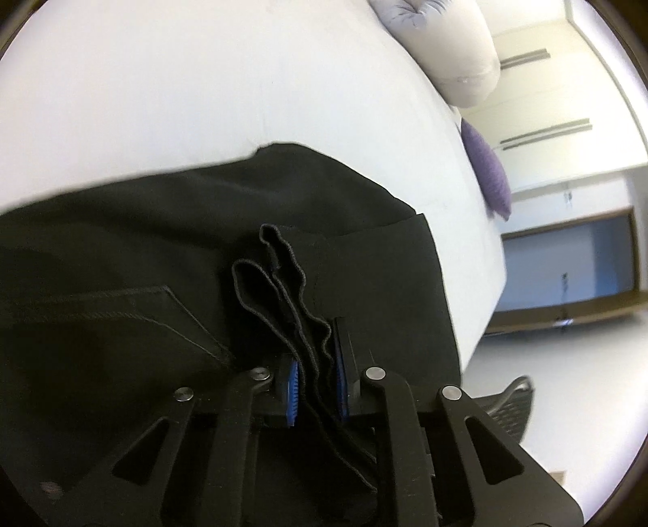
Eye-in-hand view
Query: Please tell me the depth of the surface at (262, 191) as seen from the camera. Tell me briefly.
Result: In this image, the depth of the surface at (262, 191) is roughly 14.8 centimetres.
Query: How far away does the black pants at (121, 251) sit from the point where this was shot? Tell me briefly.
Result: The camera sees the black pants at (121, 251) at a depth of 9.3 centimetres.
Query: What depth would a depth sensor at the camera report for the surface at (470, 290)? Tell me briefly.
Result: The surface at (470, 290) lies at roughly 48.3 centimetres from the camera.
Query: Let me know the depth of the surface at (162, 306). Tell me briefly.
Result: The surface at (162, 306) is at a depth of 10.2 centimetres.
Query: Given 5.9 centimetres, is the surface at (167, 187) nearer the camera than that? (yes/no)
Result: no
Query: what is distance of the surface at (414, 69) to the camera
Tell me briefly.
Result: Seen from the camera, the surface at (414, 69) lies at a depth of 63.3 centimetres.
Query: For this image, determine the depth of the surface at (418, 96). Tell me briefly.
Result: The surface at (418, 96) sits 53.8 centimetres from the camera.
